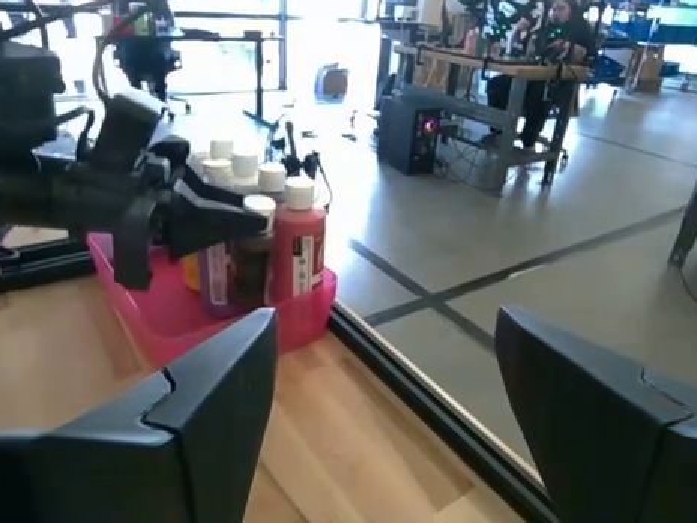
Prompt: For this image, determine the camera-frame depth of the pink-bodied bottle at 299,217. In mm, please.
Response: about 442 millimeters

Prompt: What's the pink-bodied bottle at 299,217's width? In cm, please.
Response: about 4.6 centimeters

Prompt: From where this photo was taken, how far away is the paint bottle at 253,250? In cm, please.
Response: about 49.1 centimeters

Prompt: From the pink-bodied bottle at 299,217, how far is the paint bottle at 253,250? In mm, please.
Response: about 78 millimeters

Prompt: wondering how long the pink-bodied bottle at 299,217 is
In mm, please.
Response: about 111 millimeters

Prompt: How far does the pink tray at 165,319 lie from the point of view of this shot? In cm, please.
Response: about 51.9 centimeters

